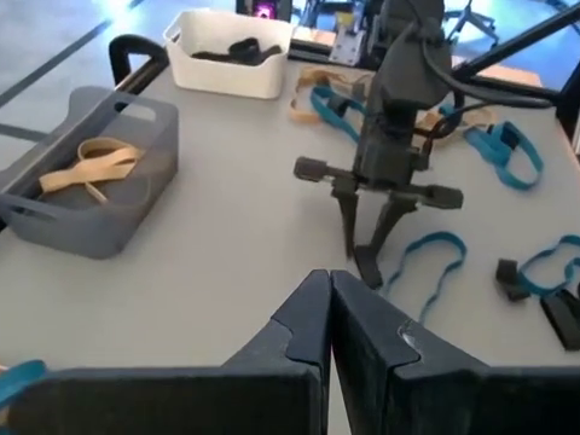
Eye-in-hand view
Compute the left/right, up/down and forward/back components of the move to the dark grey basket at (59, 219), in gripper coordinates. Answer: left by 22.5 cm; down by 6.5 cm; forward by 24.0 cm
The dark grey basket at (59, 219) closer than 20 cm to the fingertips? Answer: no
